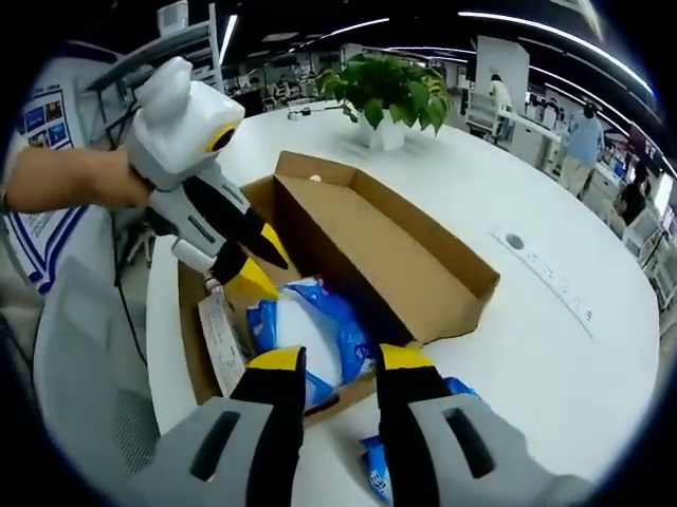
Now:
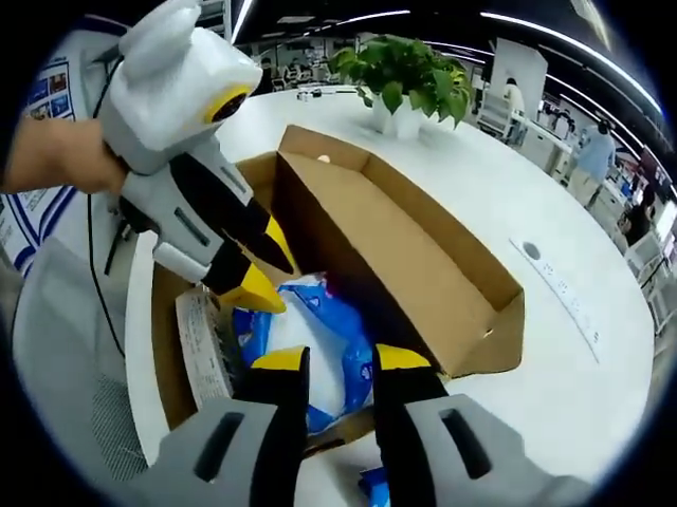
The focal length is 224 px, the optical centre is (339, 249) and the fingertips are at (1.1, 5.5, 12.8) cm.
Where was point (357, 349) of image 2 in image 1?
[350, 332]
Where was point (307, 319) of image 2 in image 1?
[307, 310]
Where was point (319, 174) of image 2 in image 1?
[312, 192]
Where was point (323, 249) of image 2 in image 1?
[316, 253]
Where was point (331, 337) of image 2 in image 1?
[328, 323]
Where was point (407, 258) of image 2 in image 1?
[389, 257]
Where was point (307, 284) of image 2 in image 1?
[307, 284]
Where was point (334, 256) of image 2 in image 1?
[328, 260]
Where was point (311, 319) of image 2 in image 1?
[311, 310]
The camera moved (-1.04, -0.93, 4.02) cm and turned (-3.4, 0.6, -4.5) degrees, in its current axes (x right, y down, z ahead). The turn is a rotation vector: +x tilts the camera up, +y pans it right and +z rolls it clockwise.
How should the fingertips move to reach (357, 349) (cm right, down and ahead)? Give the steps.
Match in image 1: (350, 332)
Lens distortion: too large to triangulate
Depth: about 13.6 cm
Right of the camera: about 1.2 cm
Down from the camera: about 6.6 cm
From the fingertips = (right, down, depth) - fingertips = (1.2, 6.6, 13.6) - (1.1, 5.5, 12.8) = (0.1, 1.1, 0.8) cm
Is that point where the fingertips would close? maybe
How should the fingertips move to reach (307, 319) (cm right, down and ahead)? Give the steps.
Match in image 1: (307, 310)
Lens distortion: small
Without the rotation = (307, 310) rotated by (3.4, -0.6, 4.5) degrees = (301, 293)
Disparity in y = 293 - 319 = -26 px
Pixels from centre = 293 - 249 = 44 px
Depth = (focal length * move down - pixels from centre * move ahead) / disparity = (224 * (-0.93) - 44 * 4.02) / (-26) = (-208.32 - 176.88) / (-26) = -385.2 / (-26) = 14.8 cm
Right of the camera: about -2.2 cm
Down from the camera: about 4.8 cm
From the fingertips = (right, down, depth) - fingertips = (-2.2, 4.8, 14.8) - (1.1, 5.5, 12.8) = (-3.3, -0.7, 2.0) cm
Is that point where the fingertips would close? no
